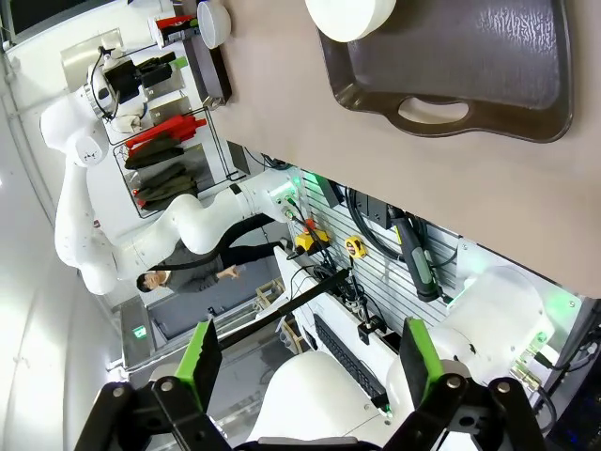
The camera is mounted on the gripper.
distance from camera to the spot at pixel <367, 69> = 0.35 m.
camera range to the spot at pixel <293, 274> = 1.25 m.
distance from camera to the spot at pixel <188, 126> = 3.76 m.
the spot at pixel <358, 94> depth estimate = 0.38 m.
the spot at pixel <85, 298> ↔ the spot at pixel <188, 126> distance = 2.31 m.
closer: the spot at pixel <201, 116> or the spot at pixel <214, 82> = The spot at pixel <214, 82>.
